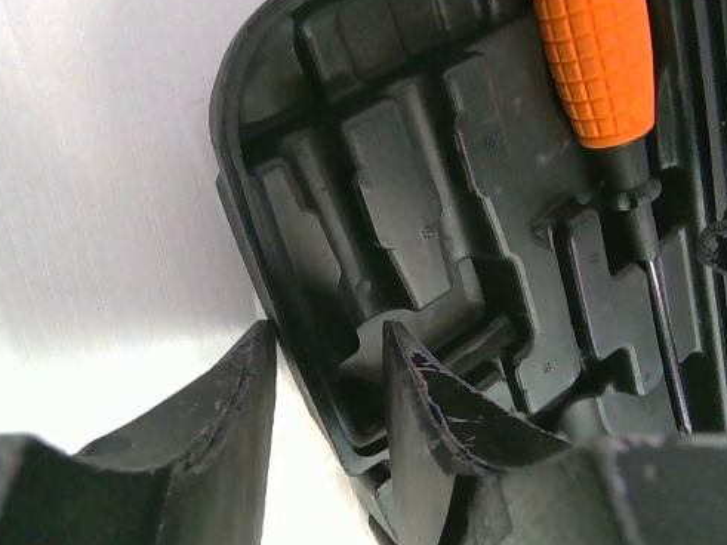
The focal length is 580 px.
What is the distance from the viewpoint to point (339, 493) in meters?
0.18

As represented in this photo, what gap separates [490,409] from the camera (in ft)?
0.30

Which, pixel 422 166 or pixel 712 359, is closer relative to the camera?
pixel 422 166

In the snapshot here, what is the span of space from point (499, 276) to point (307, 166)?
0.07m

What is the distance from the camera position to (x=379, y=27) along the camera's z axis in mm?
141

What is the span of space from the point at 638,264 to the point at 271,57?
13.5 centimetres

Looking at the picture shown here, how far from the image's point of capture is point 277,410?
0.17 meters

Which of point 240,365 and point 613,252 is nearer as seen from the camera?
point 240,365

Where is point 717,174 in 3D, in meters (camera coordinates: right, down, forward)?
(0.114, -0.032, 0.189)

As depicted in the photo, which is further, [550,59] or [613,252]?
[613,252]

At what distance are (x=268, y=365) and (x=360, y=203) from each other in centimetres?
4.3

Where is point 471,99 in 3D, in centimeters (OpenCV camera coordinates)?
(2.6, -4.2, 14.2)

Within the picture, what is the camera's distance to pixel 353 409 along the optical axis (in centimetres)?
15.3

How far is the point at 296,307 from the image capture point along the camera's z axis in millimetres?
133

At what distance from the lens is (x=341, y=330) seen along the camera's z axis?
14.4 cm

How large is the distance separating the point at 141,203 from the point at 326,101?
0.05m

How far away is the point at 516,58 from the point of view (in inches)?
6.14

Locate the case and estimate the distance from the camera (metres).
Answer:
(228, 114), 0.120 metres
